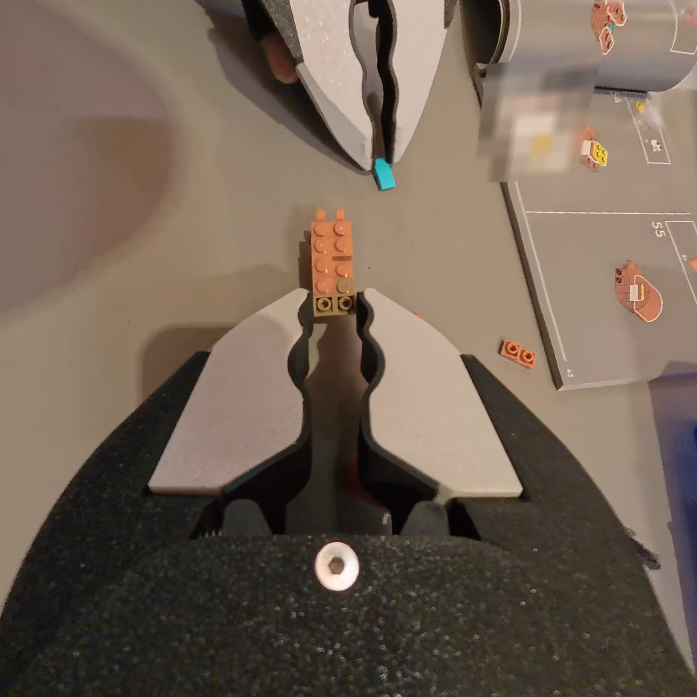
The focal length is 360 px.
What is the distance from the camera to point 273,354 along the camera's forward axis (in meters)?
0.094

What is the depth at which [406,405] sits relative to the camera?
0.269ft

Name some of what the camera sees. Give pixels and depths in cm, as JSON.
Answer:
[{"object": "orange brick assembly", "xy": [332, 262], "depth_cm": 13.9}]

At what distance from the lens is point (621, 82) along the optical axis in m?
0.215

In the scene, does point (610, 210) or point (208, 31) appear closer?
point (208, 31)

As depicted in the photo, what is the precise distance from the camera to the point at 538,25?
0.598 feet

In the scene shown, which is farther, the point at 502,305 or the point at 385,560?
the point at 502,305

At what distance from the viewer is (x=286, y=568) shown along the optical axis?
5.2 centimetres

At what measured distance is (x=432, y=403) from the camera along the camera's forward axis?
8.3cm

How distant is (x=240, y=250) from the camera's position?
15.8cm

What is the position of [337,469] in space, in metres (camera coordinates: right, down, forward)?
(-0.005, 0.048, 0.148)

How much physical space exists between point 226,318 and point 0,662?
117mm

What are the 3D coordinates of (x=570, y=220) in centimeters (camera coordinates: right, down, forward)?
(12.3, -7.2, 19.9)

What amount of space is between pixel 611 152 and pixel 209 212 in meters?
0.240

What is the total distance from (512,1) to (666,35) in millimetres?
97

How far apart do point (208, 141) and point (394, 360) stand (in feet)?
0.490

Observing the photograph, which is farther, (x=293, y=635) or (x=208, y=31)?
(x=208, y=31)

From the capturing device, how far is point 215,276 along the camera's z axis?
153 mm
